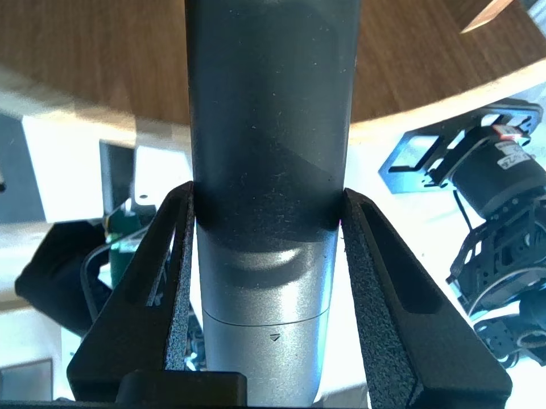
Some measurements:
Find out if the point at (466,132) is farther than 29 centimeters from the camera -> Yes
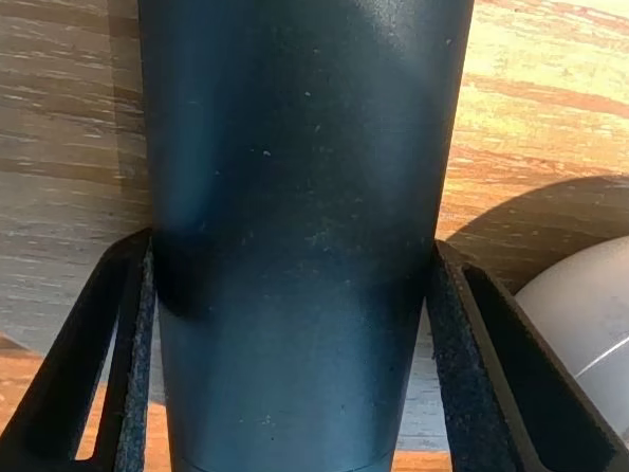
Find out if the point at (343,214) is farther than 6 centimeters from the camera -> Yes
